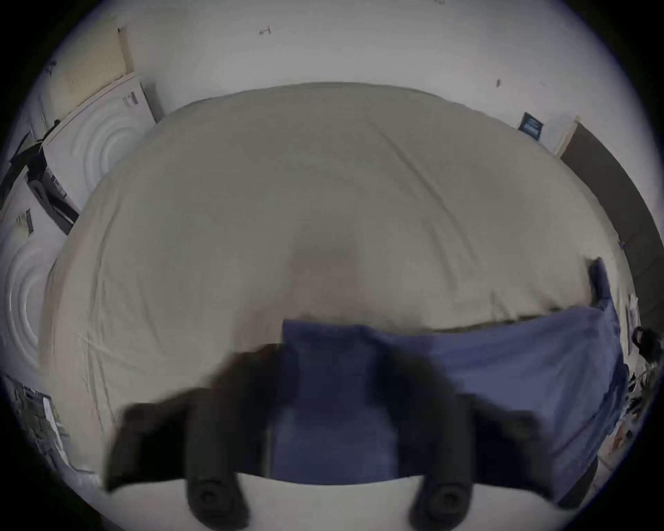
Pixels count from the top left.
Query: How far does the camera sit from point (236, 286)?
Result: approximately 13.1 centimetres
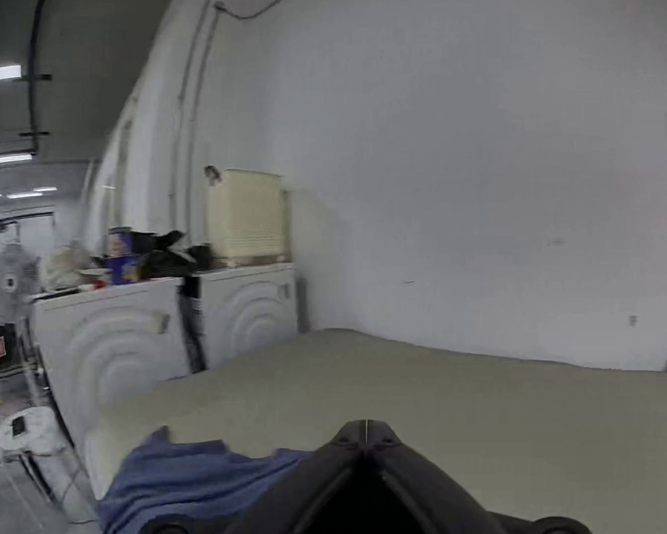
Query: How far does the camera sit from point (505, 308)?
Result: approximately 97.0 centimetres
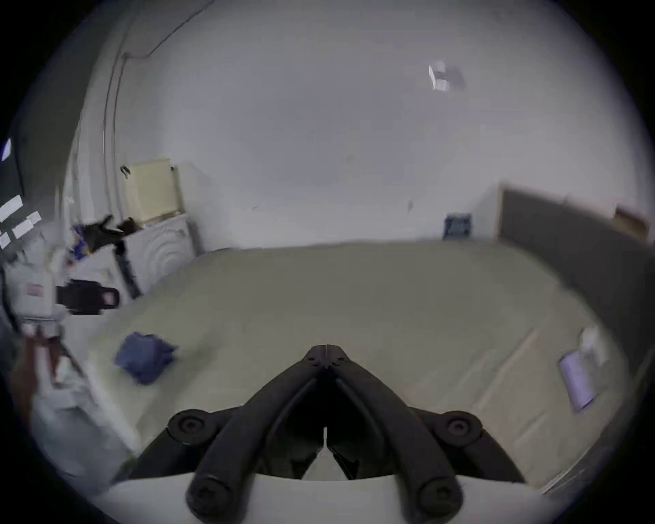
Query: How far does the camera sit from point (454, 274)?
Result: approximately 63.5 centimetres
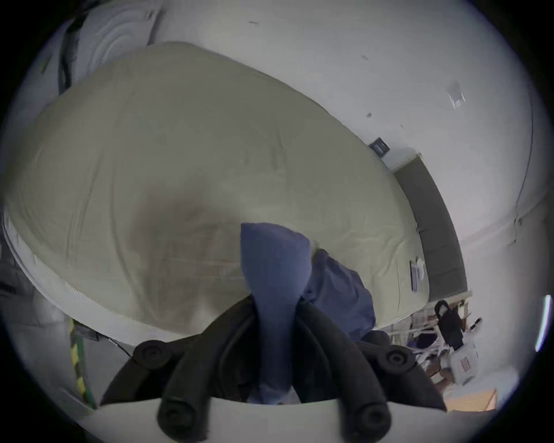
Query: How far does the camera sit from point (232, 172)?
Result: approximately 31.0 centimetres
